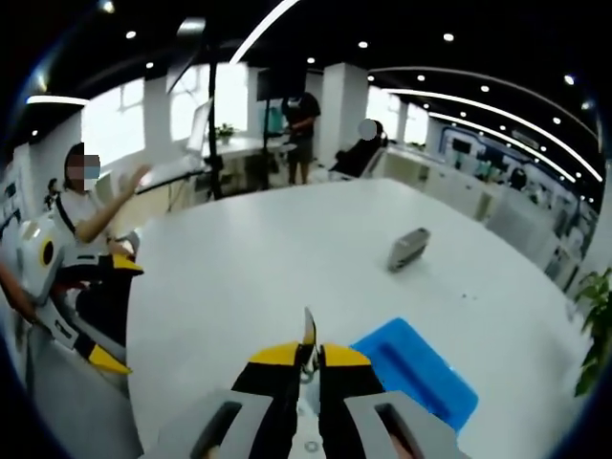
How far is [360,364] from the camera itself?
0.08 meters

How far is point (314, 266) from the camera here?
1.279 ft

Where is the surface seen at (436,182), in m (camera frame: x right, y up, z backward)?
(1.565, 0.762, -2.052)

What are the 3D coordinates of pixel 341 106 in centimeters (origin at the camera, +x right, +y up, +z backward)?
(58.9, 246.2, -299.2)

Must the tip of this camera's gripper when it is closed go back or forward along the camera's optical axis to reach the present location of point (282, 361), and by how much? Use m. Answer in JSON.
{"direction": "back", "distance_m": 0.047}

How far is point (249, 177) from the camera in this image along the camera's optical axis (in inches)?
99.00

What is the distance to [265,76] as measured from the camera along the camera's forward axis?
1214 mm

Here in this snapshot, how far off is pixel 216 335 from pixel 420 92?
5255 millimetres

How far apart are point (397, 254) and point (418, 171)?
342.6 centimetres

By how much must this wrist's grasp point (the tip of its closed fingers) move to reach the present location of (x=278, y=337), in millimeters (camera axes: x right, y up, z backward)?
(-46, -67, -134)

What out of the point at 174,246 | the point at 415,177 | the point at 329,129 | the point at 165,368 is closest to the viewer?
the point at 165,368

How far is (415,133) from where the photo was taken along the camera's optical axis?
4.58m

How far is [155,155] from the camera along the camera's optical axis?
268.7 cm

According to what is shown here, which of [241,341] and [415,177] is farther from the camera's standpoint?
[415,177]

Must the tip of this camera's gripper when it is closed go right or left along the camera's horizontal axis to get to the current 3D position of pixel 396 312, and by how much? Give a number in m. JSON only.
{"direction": "right", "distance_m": 0.141}

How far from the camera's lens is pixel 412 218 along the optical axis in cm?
61.2

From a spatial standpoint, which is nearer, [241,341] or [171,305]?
[241,341]

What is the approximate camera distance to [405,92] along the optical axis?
338.9 cm

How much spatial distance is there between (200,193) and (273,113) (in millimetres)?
1026

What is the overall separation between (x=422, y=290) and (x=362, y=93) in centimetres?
408.0

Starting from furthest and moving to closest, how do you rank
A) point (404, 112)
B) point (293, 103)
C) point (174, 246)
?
point (404, 112)
point (293, 103)
point (174, 246)

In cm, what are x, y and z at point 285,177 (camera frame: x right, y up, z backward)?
(-27.6, 78.9, -229.5)

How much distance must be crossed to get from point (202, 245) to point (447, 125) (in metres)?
6.35

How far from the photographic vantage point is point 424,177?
3.08m

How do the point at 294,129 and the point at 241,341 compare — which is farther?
the point at 294,129

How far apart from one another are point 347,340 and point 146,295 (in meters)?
0.36

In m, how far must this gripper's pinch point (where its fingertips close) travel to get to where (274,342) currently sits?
0.15
